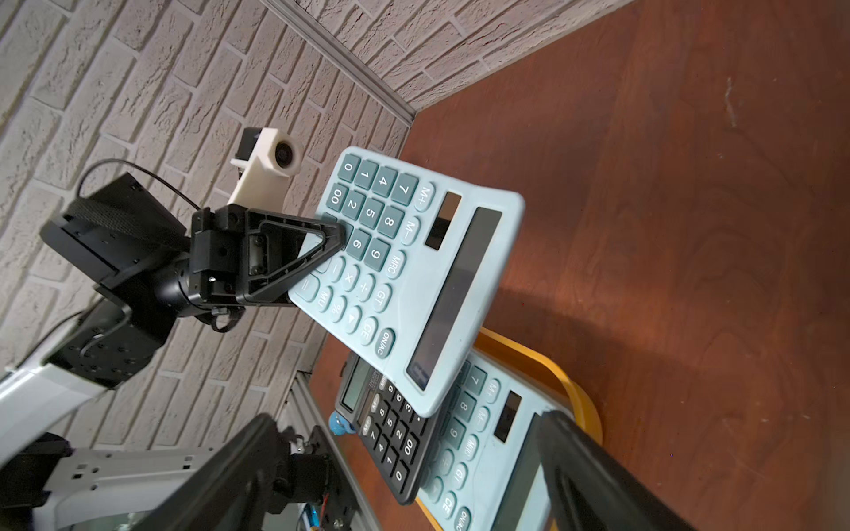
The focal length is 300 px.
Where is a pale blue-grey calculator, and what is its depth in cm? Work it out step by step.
Location: (403, 292)
Opposite edges: (366, 360), (434, 172)
Size in the image = sqrt((434 - 366)**2 + (360 - 172)**2) = 200 px
Real size ~ 11.7 cm
Distance = focal length * real size / size in the image = 300 * 11.7 / 200 = 17.6 cm
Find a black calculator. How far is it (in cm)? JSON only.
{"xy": [396, 436], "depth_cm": 25.2}
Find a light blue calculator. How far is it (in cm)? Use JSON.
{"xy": [482, 491], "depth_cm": 20.9}
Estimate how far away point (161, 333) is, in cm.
28.3
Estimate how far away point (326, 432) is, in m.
0.56
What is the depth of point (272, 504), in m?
0.43
